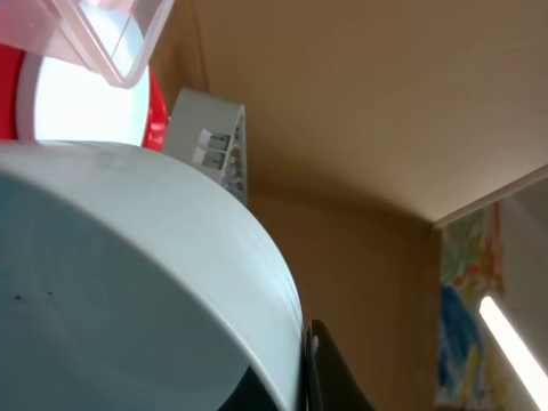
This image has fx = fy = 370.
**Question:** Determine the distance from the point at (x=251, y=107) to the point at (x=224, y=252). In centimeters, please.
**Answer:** ~74.1 cm.

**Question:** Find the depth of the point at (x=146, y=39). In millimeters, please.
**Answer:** ~210 mm.

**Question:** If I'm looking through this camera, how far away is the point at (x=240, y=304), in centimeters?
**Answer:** ~6.8 cm.

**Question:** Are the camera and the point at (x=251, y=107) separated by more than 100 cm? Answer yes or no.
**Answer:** No.

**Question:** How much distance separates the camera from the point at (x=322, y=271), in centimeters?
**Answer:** ~107.8 cm.

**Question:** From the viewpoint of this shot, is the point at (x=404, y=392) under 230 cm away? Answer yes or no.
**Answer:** Yes.

